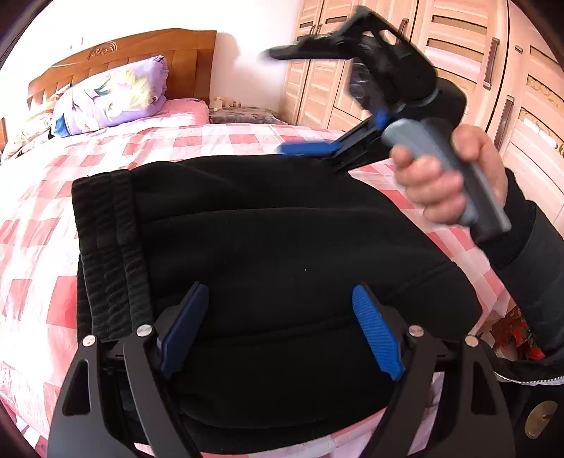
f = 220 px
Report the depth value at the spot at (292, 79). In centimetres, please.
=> 138 centimetres
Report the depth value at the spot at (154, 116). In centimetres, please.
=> 85 centimetres
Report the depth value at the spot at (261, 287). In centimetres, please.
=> 13 centimetres
